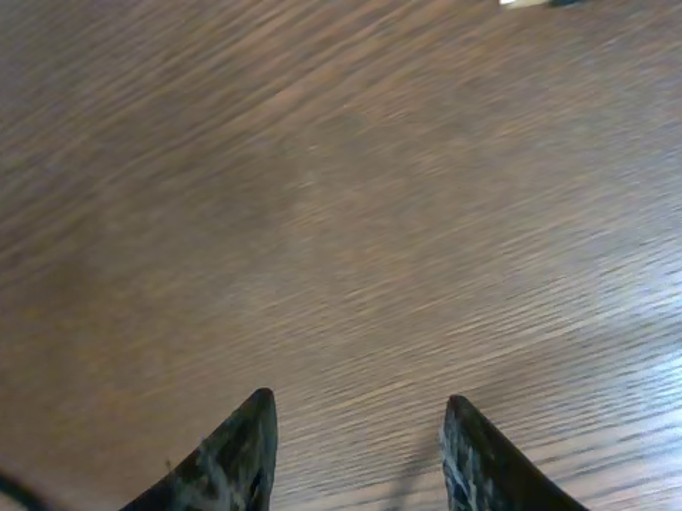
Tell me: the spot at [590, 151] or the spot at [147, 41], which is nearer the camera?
the spot at [590, 151]
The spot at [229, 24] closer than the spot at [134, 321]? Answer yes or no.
yes
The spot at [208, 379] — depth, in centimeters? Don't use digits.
nineteen centimetres
